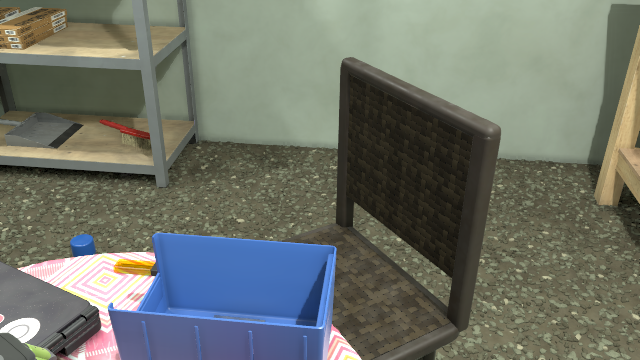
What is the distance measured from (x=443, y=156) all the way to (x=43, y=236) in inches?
61.98

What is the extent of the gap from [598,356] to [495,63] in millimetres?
1262

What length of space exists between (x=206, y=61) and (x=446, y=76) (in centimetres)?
101.8

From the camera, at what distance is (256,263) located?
2.534ft

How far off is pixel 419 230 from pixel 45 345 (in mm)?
669

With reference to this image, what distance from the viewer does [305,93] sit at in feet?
8.507

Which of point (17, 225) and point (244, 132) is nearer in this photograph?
point (17, 225)

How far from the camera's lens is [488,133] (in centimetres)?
91.2

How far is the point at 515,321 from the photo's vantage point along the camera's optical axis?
171.6cm

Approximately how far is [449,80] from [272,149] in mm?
824

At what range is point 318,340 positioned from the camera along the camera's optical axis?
62.8 centimetres

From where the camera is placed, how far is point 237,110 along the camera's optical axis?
2.668 m

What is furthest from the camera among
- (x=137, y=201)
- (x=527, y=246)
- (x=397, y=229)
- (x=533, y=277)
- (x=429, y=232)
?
(x=137, y=201)

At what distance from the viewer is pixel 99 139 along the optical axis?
252.6cm

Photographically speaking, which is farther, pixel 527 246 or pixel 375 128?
pixel 527 246

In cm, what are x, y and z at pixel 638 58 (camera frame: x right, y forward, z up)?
(107.4, 202.4, 41.0)

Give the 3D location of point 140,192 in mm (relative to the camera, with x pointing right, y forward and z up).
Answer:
(-698, 2334, -49)

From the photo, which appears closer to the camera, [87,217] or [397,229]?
[397,229]

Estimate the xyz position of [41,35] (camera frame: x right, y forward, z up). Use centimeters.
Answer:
(-106.8, 230.1, 55.4)

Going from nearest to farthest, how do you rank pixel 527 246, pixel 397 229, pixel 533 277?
pixel 397 229 → pixel 533 277 → pixel 527 246

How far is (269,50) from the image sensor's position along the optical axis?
2.519 meters

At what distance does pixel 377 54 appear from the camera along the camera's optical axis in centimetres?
247.6

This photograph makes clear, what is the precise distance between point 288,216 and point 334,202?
0.199m
